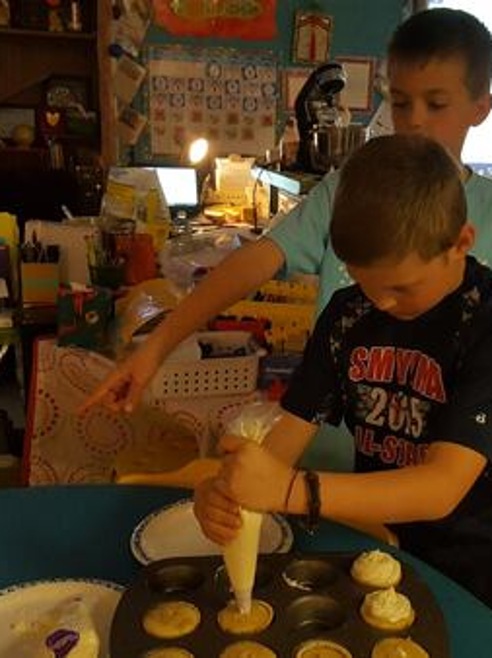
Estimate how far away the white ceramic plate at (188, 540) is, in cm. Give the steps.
Edges: (130, 540), (290, 526)
Real size ≈ 24.4 cm
Apparent size = sqrt((290 - 130)^2 + (540 - 526)^2) = 161 px
Focal length ≈ 820 px
Depth = focal length * real size / apparent size = 820 * 24.4 / 161 = 124.3 cm
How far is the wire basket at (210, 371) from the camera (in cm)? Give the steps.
Edges: (156, 374), (260, 368)
Real size ≈ 28.3 cm
Apparent size = sqrt((260 - 156)^2 + (374 - 368)^2) = 104 px
Depth = focal length * real size / apparent size = 820 * 28.3 / 104 = 223.1 cm
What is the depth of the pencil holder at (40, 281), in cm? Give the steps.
Edges: (40, 262), (40, 305)
Real size ≈ 12.6 cm
Apparent size = 305 - 262 = 43 px
Depth = focal length * real size / apparent size = 820 * 12.6 / 43 = 240.3 cm
